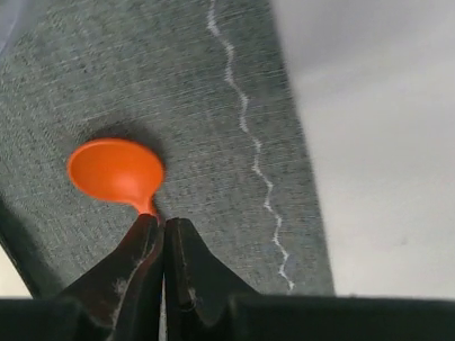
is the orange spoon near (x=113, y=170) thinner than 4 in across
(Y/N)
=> Y.
